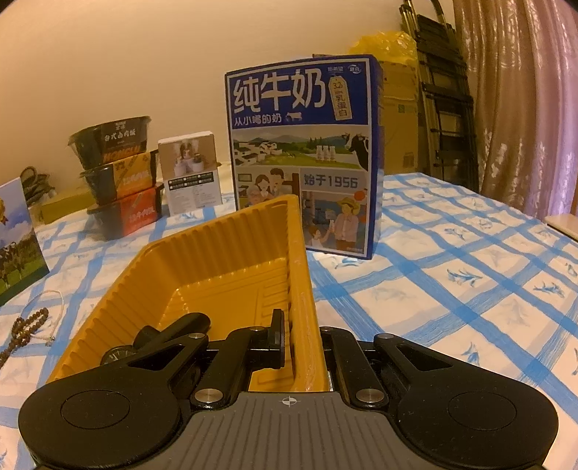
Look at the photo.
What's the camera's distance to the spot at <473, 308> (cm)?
25.6 centimeters
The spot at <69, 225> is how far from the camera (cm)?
61.6 centimeters
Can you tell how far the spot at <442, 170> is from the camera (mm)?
1345 millimeters
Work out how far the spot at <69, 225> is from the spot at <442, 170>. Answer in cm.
170.1 centimeters
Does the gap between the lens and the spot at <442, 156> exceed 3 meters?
no
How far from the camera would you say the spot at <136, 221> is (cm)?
56.3 centimeters
